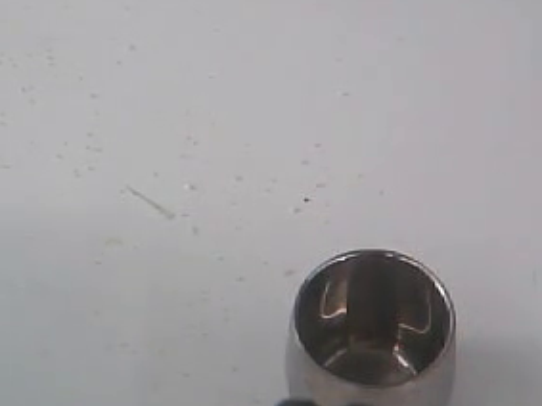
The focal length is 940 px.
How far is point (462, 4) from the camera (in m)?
0.626
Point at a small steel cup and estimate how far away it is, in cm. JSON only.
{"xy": [372, 332], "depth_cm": 43.7}
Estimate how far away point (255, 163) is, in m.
0.538
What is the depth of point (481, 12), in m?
0.620
